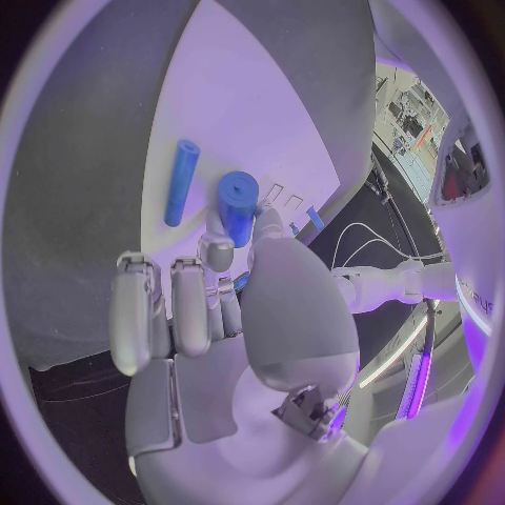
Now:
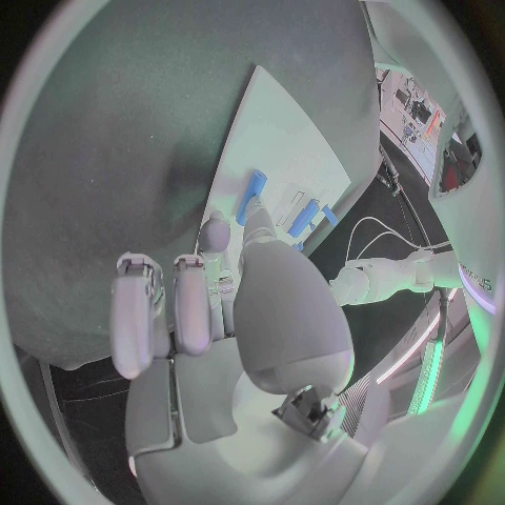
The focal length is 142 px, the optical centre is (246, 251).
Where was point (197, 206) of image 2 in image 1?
[133, 197]
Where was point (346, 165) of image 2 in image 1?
[336, 163]
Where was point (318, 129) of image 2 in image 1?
[303, 107]
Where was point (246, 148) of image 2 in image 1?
[195, 115]
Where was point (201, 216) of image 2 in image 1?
[142, 209]
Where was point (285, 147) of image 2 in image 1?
[256, 121]
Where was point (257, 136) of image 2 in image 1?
[210, 98]
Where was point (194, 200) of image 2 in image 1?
[127, 188]
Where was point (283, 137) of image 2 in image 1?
[252, 105]
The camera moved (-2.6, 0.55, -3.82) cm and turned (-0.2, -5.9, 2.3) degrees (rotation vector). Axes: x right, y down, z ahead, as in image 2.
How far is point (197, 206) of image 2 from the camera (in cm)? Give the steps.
Match in image 1: (133, 197)
Lens distortion: too large to triangulate
Depth by eye ≈ 12.3 cm
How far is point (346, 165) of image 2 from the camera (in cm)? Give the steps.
Match in image 1: (336, 163)
Lens distortion: too large to triangulate
Depth by eye ≈ 22.9 cm
